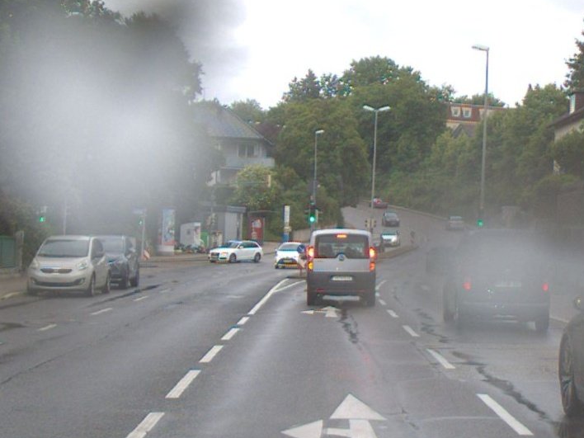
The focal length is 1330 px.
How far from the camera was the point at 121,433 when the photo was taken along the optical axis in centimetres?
1076

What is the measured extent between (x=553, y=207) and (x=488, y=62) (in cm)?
822

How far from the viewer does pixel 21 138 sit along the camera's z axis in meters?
46.6

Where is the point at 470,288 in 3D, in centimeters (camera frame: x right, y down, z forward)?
(327, 121, 2427)

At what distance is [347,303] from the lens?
33.5m

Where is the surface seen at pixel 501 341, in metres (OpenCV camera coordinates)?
(3.36, 1.88, 21.27)

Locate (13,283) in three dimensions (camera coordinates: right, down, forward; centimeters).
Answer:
(-839, 186, 4056)

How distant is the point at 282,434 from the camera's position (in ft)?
35.6

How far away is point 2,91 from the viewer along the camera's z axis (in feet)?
145

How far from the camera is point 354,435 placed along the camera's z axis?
414 inches

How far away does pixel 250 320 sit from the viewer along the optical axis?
26.5 meters

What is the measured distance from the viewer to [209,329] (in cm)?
2366

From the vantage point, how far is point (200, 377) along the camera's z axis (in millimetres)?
15424
